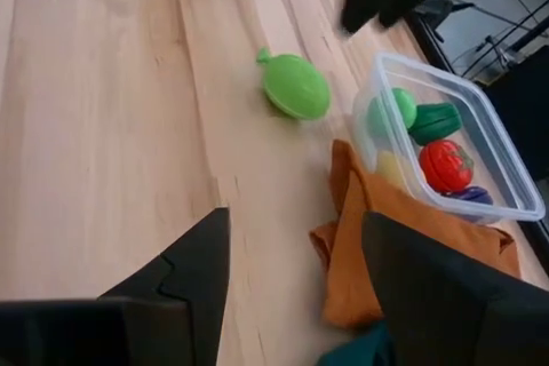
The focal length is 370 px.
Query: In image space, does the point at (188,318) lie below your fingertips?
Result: Yes.
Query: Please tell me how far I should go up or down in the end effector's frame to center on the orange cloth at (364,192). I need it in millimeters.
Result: 65 millimeters down.
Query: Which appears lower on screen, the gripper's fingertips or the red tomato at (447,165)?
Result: The gripper's fingertips.
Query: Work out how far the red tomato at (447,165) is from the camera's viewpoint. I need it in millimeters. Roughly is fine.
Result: Roughly 363 millimeters.
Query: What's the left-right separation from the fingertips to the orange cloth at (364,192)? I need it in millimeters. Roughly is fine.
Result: 70 millimeters to the right.
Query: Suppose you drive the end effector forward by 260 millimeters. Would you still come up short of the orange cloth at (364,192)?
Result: No.
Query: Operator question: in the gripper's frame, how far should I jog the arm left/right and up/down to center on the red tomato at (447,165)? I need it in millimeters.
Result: 175 millimeters to the right; 73 millimeters down.
